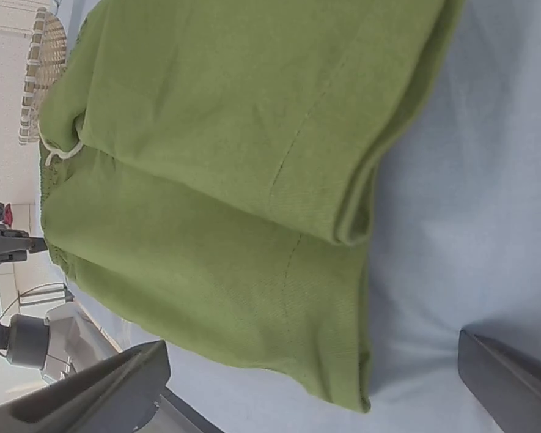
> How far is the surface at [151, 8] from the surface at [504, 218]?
They're about 20.3 cm apart.
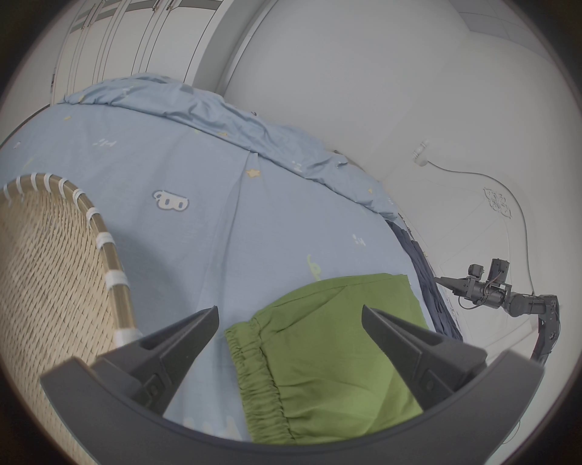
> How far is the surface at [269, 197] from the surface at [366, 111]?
They're about 156.2 cm apart.
